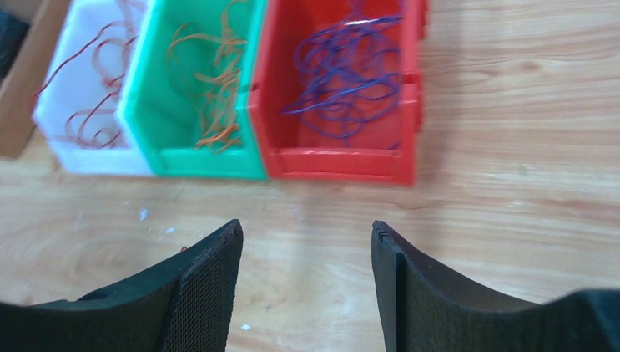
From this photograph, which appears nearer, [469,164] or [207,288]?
[207,288]

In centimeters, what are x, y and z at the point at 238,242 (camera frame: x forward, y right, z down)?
(13.9, -2.7, 2.5)

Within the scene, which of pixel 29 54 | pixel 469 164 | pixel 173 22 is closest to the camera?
pixel 469 164

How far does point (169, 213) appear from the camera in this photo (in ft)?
1.20

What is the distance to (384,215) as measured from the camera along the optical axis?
0.29 meters

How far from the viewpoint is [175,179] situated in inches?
14.82

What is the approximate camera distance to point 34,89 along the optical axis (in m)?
0.47

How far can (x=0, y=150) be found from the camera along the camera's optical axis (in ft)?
1.51

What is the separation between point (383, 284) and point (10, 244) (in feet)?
1.66

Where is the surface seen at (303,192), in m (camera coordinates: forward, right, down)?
(0.320, -0.006, 0.015)

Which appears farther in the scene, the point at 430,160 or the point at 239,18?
the point at 239,18

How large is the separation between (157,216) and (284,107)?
0.18 metres

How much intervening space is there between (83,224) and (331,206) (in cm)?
29.1

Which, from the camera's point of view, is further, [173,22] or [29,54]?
[29,54]

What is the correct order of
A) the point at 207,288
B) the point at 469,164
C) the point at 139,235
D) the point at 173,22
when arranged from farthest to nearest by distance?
the point at 139,235 > the point at 173,22 > the point at 469,164 > the point at 207,288

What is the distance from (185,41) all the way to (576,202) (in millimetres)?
364

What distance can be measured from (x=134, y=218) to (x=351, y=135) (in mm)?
244

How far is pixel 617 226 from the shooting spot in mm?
230

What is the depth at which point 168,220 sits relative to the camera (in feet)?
1.20

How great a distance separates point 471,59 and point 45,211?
1.613 ft

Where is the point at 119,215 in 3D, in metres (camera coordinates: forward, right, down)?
(0.390, -0.204, 0.042)

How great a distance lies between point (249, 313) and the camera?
306mm

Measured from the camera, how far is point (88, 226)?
0.40 metres
